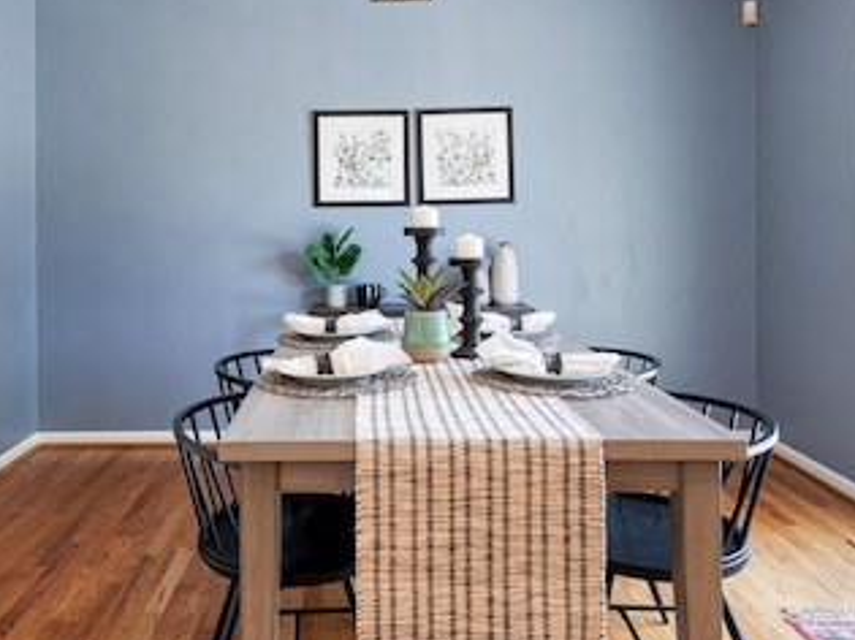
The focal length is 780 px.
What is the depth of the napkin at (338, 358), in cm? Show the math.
Edge pixels: (266, 369), (400, 346)
True size ≈ 33.2 cm
Size in pixels = √((400 - 266)² + (369 - 346)²) = 136 px
Depth = focal length · true size / size in pixels = 780 · 33.2 / 136 = 190.4 cm
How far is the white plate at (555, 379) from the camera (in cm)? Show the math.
Edge pixels: (491, 374), (619, 375)
True size ≈ 29.4 cm
Size in pixels = √((619 - 491)² + (375 - 374)²) = 128 px
Depth = focal length · true size / size in pixels = 780 · 29.4 / 128 = 179.2 cm
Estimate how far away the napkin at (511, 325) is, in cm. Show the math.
Edge pixels: (482, 323), (554, 322)
True size ≈ 25.2 cm
Size in pixels = √((554 - 482)² + (323 - 322)²) = 72 px
Depth = focal length · true size / size in pixels = 780 · 25.2 / 72 = 273.0 cm
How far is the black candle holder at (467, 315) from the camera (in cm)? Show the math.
Edge pixels: (466, 258), (466, 359)
True size ≈ 27.9 cm
Size in pixels = 359 - 258 = 101 px
Depth = focal length · true size / size in pixels = 780 · 27.9 / 101 = 215.5 cm
